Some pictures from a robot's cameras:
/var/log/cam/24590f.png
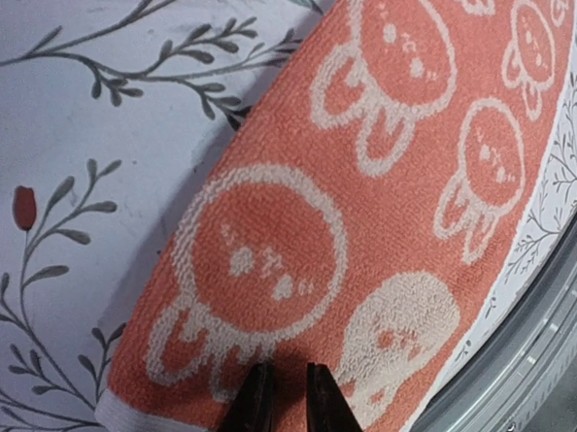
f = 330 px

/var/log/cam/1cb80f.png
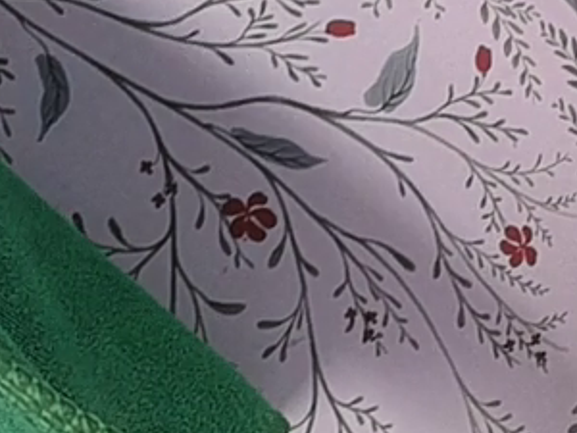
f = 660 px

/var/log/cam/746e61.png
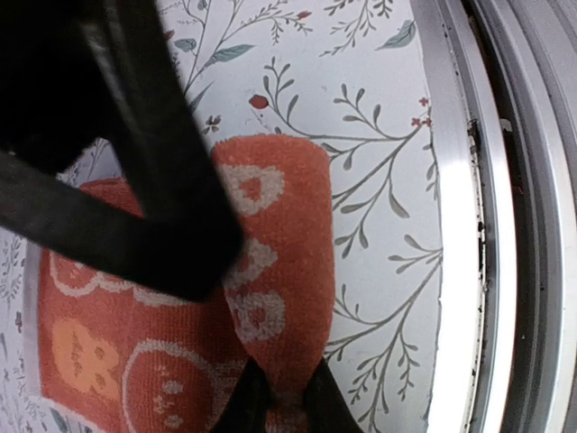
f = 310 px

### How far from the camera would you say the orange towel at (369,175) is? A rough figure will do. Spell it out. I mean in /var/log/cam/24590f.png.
Four inches

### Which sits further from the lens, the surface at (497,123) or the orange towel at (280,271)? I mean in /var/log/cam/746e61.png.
The surface at (497,123)

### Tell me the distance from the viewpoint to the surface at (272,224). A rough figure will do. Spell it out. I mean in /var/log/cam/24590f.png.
Three inches

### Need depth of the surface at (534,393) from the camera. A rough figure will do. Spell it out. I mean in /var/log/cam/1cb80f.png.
Eight inches

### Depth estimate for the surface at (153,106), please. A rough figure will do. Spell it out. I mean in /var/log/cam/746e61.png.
Two inches

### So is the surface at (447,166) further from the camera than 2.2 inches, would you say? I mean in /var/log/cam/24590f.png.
Yes

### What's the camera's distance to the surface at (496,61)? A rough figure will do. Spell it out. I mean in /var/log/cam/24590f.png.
Four inches

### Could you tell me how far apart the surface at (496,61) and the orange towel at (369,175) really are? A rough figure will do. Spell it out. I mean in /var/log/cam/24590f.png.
Three inches

